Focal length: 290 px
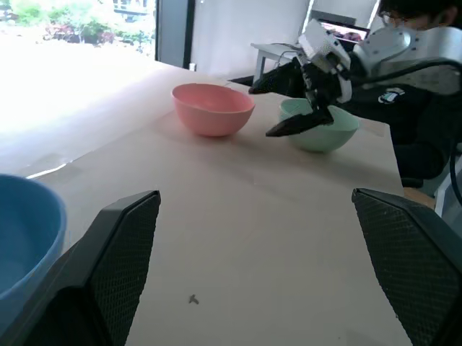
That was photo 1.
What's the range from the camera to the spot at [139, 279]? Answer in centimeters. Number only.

8.2

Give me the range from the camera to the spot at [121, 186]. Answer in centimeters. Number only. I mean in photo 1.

30.4

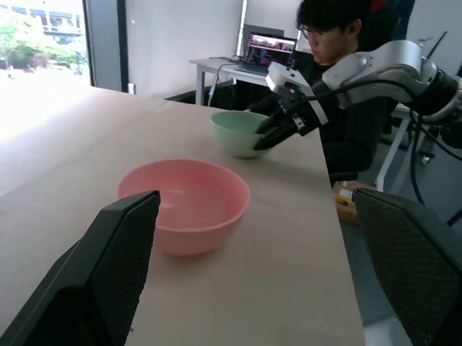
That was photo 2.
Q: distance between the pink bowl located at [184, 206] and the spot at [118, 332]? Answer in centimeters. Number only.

26.9

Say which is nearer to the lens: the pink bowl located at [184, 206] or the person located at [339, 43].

pink bowl

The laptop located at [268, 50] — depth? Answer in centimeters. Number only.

134.5

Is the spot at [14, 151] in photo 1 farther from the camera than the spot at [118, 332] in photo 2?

Yes

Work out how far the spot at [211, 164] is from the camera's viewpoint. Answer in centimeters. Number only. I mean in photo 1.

36.8

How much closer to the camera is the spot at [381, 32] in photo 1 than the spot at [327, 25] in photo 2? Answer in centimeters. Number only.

44.7

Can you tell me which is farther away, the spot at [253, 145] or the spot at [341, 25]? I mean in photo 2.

spot at [341, 25]

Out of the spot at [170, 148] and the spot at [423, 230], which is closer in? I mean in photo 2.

spot at [423, 230]

